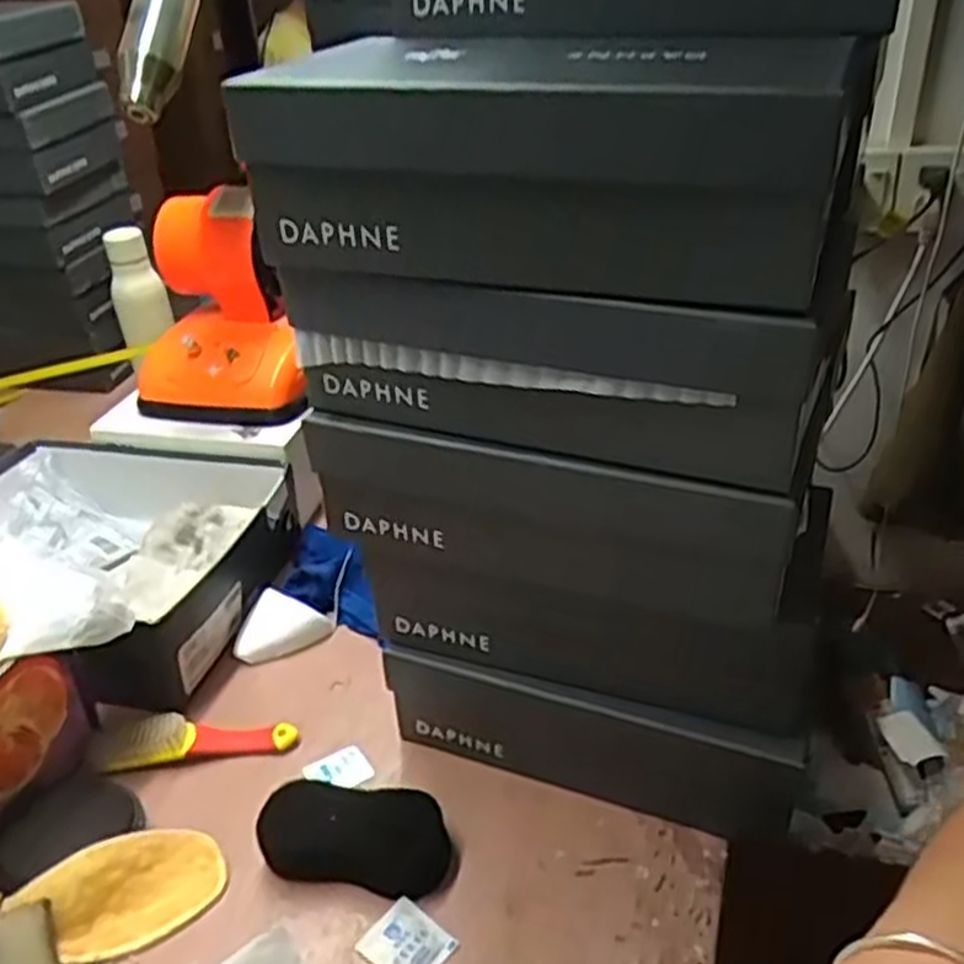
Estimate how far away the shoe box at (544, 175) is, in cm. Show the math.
Endpoints: (227, 108), (862, 108)
Real size ≈ 35.1 cm
Size in the image = 862 − 227 = 635 px
Focal length ≈ 910 px
Distance from the camera = focal length × real size / size in the image = 910 × 35.1 / 635 = 50.3 cm
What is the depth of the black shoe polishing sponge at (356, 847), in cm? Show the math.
Endpoints: (256, 832), (455, 850)
Real size ≈ 13.9 cm
Size in the image = √((455 − 256)² + (850 − 832)²) = 200 px
Distance from the camera = focal length × real size / size in the image = 910 × 13.9 / 200 = 63.2 cm
